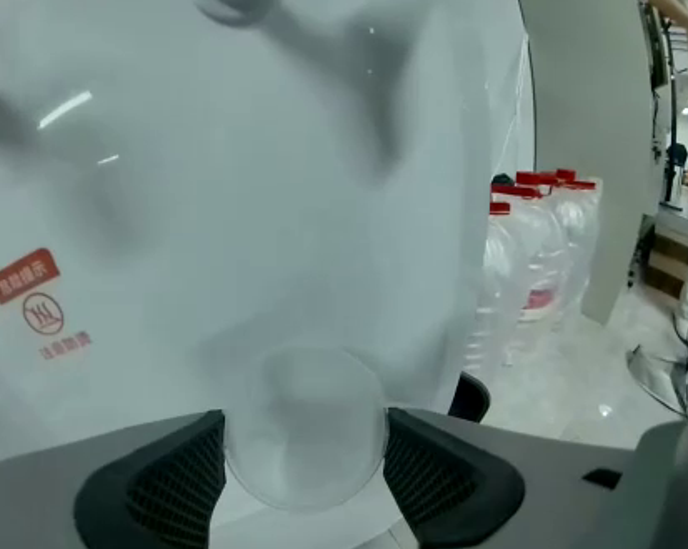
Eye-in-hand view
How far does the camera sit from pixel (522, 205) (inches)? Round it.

approx. 20 in

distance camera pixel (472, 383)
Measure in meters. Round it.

approx. 0.43 m

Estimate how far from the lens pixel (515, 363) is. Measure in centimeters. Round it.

approx. 65 cm

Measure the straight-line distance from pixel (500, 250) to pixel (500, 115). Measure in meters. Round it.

approx. 0.80 m

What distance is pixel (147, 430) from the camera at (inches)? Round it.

approx. 2 in

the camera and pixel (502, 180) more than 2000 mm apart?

no

